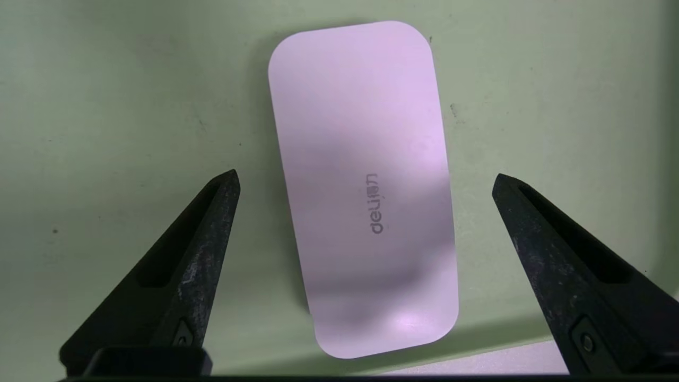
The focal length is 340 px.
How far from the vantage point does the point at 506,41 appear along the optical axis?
0.501ft

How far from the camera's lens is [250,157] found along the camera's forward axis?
0.150m

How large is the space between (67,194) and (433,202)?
6.00 inches

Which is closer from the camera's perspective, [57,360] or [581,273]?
[581,273]

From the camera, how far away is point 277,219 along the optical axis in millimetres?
155

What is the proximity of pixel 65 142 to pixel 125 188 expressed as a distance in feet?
0.098

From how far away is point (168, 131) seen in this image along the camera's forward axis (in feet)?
0.476

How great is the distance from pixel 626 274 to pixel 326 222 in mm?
85

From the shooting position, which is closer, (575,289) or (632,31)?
(575,289)

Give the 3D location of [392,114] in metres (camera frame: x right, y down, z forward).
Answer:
(0.019, -0.028, 0.123)

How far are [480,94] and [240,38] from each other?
0.356ft

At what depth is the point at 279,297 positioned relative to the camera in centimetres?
16.0

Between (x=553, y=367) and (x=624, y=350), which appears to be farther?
(x=553, y=367)

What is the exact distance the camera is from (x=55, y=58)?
137 mm

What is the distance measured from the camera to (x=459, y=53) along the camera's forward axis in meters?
0.151

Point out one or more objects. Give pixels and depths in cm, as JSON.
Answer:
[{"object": "green tray", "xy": [106, 106], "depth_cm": 14.1}, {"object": "flat white rounded oblong case", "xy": [366, 184], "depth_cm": 12.4}]

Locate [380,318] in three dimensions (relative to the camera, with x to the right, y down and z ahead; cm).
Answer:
(1.7, 5.0, 13.7)

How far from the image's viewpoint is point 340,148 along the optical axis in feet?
0.401
